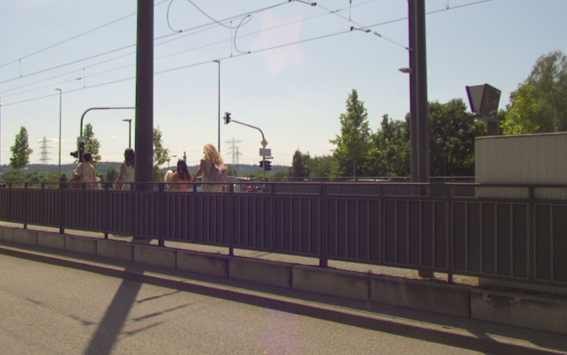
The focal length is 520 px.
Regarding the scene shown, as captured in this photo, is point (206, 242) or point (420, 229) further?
point (206, 242)

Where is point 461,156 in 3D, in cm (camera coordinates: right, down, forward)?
(2023, -232, 6347)

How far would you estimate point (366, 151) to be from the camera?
40703 millimetres

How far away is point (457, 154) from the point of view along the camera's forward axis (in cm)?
6197

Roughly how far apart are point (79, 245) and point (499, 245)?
6.63 m

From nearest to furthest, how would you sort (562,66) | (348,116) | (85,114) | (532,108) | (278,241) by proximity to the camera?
(278,241) → (85,114) → (532,108) → (348,116) → (562,66)

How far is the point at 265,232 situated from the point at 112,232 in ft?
10.6

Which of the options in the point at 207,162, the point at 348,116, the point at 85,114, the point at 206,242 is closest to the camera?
the point at 206,242

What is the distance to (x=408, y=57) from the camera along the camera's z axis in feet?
60.3

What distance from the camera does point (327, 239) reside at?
19.8ft

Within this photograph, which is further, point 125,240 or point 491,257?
point 125,240

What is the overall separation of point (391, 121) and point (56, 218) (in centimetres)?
6430

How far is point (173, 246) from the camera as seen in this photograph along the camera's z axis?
26.0 ft

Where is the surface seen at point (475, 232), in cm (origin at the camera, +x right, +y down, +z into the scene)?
(177, 50, 519)

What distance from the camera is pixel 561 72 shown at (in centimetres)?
5875

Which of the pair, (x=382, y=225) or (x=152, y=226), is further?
(x=152, y=226)

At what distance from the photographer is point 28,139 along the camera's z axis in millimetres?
66024

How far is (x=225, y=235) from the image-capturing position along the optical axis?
7.00 m

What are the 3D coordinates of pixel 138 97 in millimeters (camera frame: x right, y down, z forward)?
(-2456, -1317, 8630)

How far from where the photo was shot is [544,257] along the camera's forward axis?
4894 mm

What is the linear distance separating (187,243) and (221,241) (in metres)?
0.60

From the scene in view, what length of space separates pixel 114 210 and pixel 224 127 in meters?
30.9

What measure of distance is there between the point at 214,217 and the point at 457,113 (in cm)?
6044
